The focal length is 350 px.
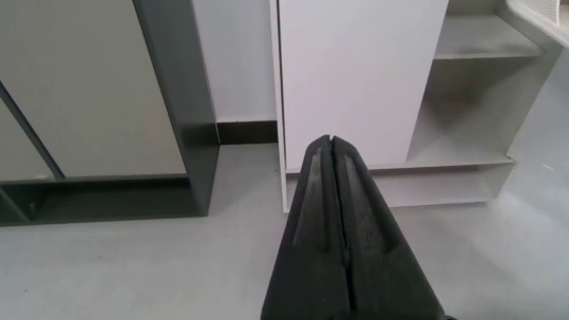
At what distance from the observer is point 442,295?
68.1 centimetres

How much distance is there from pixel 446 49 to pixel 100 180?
2.439 feet

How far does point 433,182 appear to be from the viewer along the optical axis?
0.852m

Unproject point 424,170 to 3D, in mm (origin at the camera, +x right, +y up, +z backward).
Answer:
(366, -28, -875)

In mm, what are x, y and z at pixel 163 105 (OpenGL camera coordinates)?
(-214, 97, -628)

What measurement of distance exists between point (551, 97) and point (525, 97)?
6.7 cm

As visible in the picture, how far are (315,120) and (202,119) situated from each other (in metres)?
0.313

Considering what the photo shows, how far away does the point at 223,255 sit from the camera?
30.32 inches

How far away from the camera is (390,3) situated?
519mm

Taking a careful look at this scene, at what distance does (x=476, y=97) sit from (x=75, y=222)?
3.426 ft

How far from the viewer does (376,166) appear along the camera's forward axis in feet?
2.417

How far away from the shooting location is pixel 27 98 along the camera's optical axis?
61.8 centimetres

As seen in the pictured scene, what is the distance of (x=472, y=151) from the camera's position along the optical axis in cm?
75.9

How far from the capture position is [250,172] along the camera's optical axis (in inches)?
37.28

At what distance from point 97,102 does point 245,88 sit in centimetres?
38.8

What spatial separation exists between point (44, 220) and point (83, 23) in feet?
1.728

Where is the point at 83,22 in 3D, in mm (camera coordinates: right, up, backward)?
(-299, 206, -533)

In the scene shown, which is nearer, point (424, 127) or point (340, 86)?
point (340, 86)

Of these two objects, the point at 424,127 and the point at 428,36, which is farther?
the point at 424,127

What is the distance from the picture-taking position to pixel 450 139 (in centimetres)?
78.7
